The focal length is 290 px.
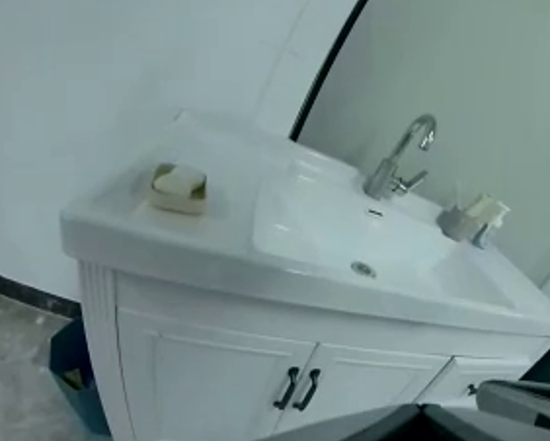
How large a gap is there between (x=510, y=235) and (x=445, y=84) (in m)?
0.765

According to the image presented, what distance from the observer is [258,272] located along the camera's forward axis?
340 mm

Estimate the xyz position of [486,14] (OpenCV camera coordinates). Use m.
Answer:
(0.575, -0.697, 0.686)

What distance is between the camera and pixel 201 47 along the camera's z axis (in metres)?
0.707

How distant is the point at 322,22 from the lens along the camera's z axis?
0.662m

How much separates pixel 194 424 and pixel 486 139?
1198 mm

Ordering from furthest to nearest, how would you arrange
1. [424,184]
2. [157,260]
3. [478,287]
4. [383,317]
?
[424,184], [478,287], [383,317], [157,260]

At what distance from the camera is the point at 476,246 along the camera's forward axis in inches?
31.22

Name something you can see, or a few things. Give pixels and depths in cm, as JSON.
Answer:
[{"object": "cabinet door", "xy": [205, 379], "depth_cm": 48.3}, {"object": "sink", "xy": [316, 221], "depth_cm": 68.7}]

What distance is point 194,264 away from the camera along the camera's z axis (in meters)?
0.334

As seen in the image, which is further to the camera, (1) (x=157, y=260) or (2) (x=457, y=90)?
(2) (x=457, y=90)

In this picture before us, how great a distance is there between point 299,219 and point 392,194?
30.4 cm

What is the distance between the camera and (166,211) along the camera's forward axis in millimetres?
412

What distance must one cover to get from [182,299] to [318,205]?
1.312 ft

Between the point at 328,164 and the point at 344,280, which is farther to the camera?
the point at 328,164

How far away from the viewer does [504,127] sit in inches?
32.89

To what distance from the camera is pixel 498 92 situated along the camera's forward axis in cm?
78.6

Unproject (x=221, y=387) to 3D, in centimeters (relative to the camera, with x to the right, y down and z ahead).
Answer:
(-11.1, 27.8, 49.5)
